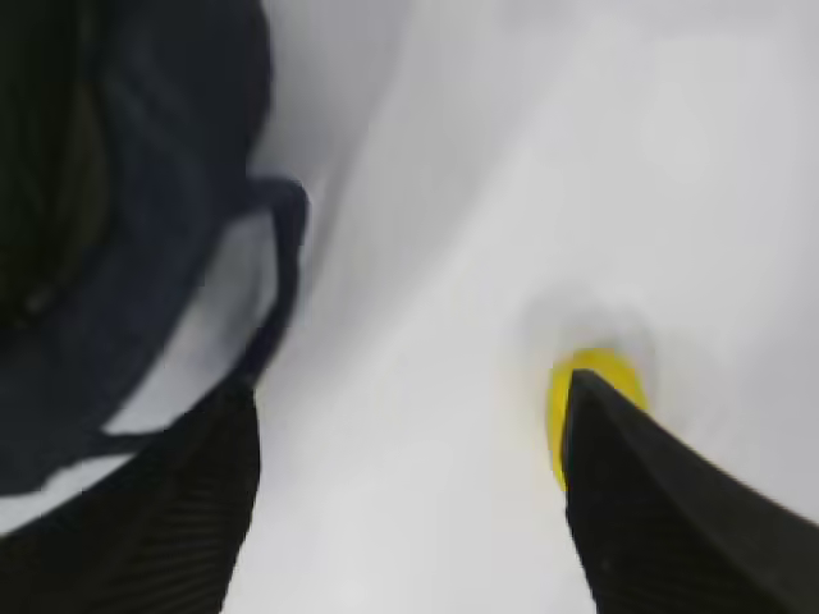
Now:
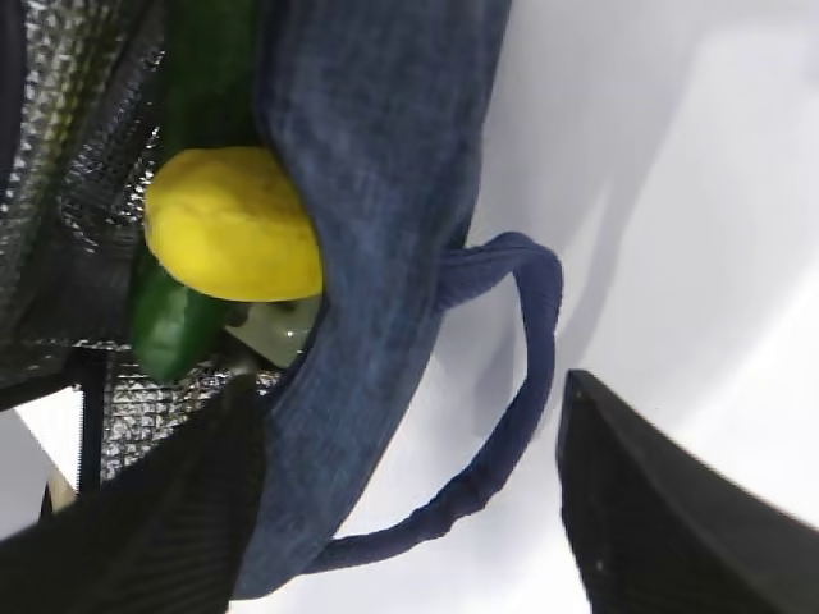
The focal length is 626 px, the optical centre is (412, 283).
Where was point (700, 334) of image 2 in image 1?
hidden
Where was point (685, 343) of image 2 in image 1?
hidden
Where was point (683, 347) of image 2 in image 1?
hidden
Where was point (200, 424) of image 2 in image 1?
on the gripper
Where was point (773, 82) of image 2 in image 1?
[613, 285]
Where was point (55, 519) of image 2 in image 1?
on the gripper
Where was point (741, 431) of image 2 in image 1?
hidden
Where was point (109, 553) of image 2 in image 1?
on the gripper
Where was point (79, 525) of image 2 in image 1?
on the gripper
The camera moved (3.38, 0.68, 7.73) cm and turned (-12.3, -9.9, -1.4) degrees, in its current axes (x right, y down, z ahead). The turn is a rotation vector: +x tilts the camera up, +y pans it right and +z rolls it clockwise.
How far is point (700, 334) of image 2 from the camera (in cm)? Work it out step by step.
Same point in image 1: hidden, so can't triangulate
Depth ≈ 22.8 cm
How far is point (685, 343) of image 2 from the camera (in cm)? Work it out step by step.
Same point in image 1: hidden, so can't triangulate
Depth ≈ 23.1 cm
